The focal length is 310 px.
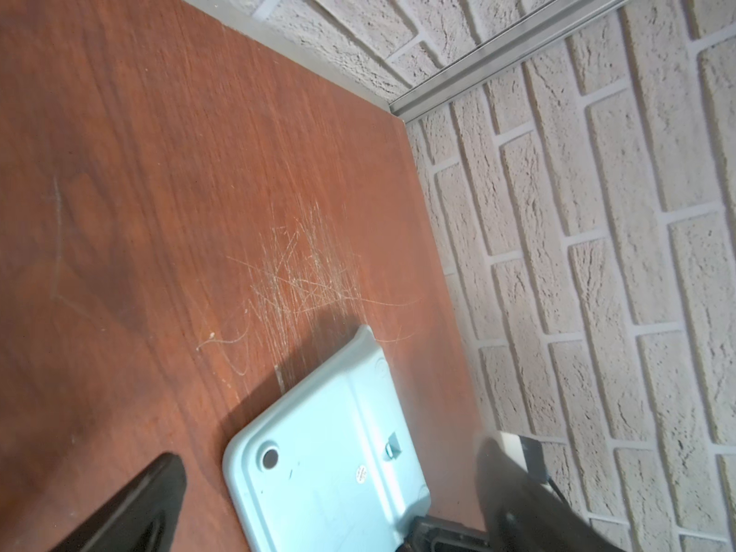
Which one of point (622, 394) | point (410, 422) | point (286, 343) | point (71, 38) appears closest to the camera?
point (71, 38)

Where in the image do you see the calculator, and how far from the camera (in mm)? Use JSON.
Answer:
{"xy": [319, 482], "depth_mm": 170}

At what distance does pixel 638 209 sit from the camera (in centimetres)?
39.9

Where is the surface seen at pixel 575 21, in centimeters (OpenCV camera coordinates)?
(22.4, -26.1, 37.8)

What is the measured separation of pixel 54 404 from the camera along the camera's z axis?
0.088 m

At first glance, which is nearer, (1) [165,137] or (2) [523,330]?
(1) [165,137]

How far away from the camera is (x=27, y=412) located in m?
0.082

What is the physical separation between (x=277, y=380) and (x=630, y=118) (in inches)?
18.11

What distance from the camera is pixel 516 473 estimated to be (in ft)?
0.276

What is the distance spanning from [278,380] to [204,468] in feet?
0.175

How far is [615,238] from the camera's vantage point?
413mm

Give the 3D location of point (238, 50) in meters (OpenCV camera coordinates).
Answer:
(-0.086, -0.138, 0.198)

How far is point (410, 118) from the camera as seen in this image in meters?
0.468

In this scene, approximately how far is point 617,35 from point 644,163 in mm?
133

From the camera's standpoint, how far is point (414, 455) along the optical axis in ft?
0.842

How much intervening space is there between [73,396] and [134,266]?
4.9 cm

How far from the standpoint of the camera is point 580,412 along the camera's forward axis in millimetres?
467

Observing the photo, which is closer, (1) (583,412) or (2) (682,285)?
(2) (682,285)
